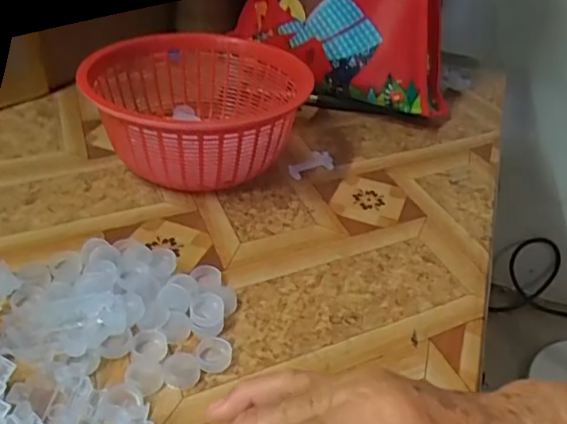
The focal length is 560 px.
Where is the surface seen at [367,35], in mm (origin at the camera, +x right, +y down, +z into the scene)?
(95, -200, 640)

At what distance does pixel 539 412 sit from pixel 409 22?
0.506 meters

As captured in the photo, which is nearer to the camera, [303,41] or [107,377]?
[107,377]

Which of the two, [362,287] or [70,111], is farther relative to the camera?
[70,111]

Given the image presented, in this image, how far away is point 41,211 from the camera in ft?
1.428

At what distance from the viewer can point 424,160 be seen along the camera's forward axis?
1.877 feet

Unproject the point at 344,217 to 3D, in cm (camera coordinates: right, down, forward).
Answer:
(5.2, 0.4, 47.4)

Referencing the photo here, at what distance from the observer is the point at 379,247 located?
43.5 cm

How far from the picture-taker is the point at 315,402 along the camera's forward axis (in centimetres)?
21.4

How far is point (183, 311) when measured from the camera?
0.347 meters

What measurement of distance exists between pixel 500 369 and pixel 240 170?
131.0 cm

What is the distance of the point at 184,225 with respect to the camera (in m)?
0.439

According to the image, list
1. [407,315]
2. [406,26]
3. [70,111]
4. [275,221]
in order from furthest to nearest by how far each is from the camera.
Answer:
[406,26]
[70,111]
[275,221]
[407,315]

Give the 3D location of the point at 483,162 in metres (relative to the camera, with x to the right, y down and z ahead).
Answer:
(0.206, -0.051, 0.581)

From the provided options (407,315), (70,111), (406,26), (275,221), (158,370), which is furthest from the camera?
(406,26)

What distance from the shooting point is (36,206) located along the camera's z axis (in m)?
0.439

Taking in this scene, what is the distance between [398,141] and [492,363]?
111.4cm

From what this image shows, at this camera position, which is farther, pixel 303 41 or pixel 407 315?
pixel 303 41

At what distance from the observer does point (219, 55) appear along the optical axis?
57.8cm

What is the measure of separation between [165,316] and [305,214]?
16.1 cm

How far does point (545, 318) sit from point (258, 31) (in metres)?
1.398

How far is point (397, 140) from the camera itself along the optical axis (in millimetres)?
624

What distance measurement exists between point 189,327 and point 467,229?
0.249 m
